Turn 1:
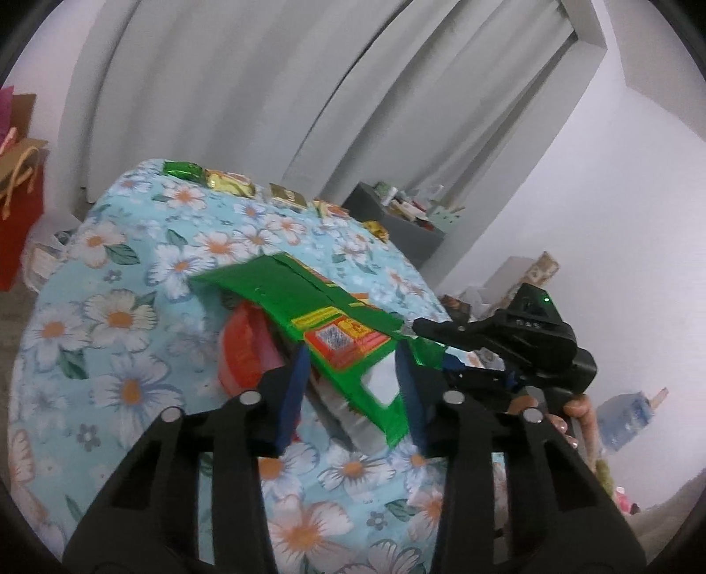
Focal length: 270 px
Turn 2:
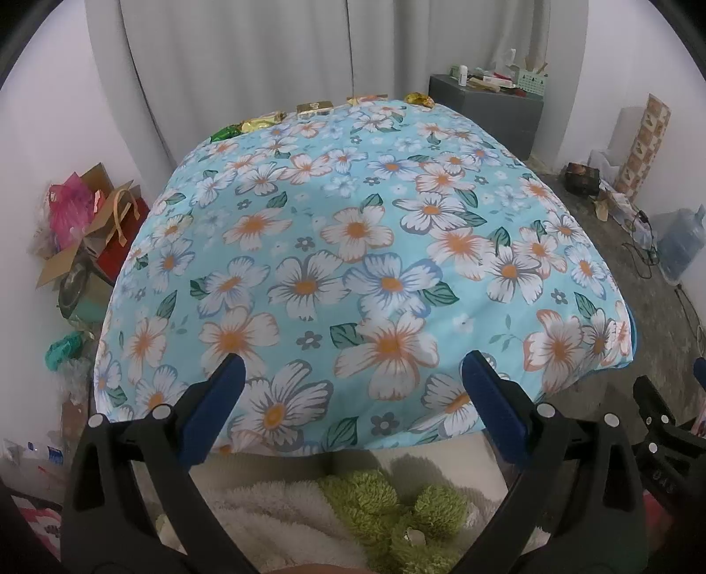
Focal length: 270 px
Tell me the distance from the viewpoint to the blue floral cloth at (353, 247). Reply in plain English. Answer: 0.235 metres or so.
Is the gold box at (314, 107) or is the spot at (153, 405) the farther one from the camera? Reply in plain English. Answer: That's the gold box at (314, 107).
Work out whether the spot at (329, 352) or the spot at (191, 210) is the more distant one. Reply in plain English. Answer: The farther one is the spot at (191, 210).
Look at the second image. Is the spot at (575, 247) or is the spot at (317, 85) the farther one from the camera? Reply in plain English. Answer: It would be the spot at (317, 85).
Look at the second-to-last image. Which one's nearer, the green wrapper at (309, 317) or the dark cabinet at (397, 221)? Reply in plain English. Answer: The green wrapper is closest.
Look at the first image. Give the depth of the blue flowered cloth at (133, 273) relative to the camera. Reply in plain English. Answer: I'd estimate 0.181 metres.
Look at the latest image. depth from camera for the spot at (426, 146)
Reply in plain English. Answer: It's about 0.351 metres away.
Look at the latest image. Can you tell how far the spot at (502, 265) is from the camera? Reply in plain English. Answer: About 0.213 metres from the camera.
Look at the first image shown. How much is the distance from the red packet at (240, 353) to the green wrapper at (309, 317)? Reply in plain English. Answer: Somewhere around 0.049 metres.
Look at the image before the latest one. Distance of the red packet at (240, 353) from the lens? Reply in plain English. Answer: The depth is 0.149 metres.
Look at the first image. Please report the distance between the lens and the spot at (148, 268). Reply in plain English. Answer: Maybe 0.195 metres.
